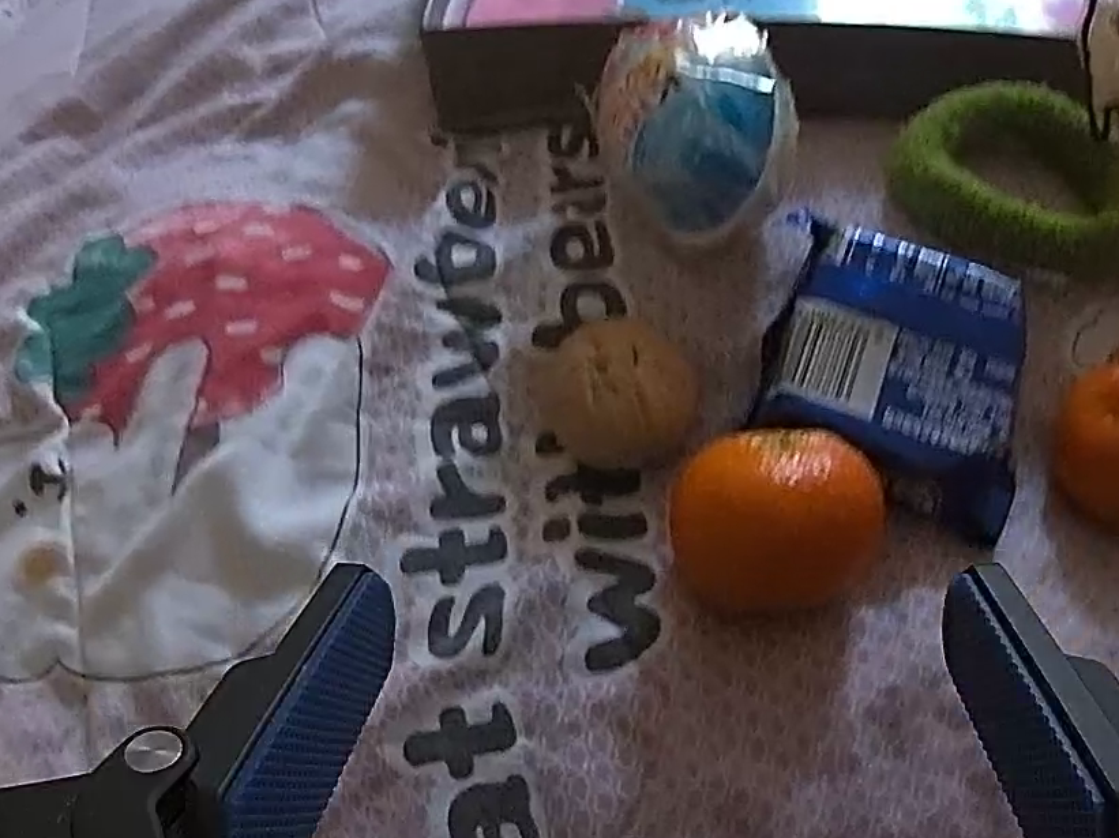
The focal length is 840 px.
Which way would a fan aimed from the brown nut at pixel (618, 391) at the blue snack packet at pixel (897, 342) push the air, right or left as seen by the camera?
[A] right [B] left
A
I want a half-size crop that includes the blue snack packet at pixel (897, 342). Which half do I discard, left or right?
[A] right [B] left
B
